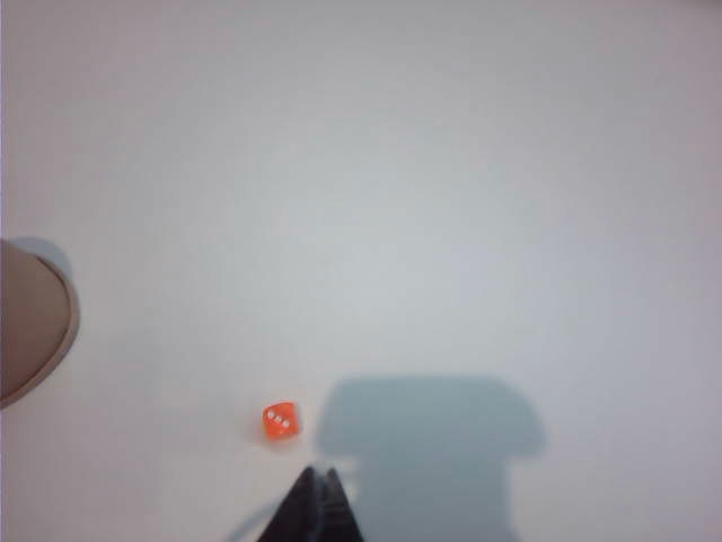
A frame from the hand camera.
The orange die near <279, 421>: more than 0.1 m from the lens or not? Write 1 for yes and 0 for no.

1

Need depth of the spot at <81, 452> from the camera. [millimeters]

203 mm

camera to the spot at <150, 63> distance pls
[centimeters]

28.8 cm

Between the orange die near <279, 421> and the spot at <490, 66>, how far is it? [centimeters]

21.6 cm

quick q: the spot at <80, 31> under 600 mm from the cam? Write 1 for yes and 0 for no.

1

